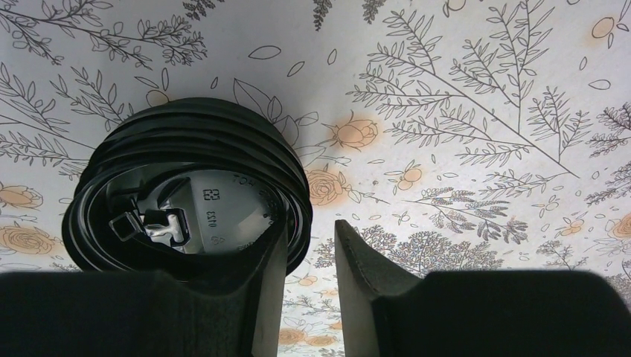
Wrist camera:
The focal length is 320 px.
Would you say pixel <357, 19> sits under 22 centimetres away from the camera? yes
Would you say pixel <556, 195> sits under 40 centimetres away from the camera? yes
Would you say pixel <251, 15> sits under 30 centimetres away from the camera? yes
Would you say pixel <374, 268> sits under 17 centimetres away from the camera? yes
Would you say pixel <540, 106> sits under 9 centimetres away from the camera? no
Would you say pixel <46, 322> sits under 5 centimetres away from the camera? yes
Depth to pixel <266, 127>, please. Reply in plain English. Pixel <266, 127> sits about 14 centimetres away.
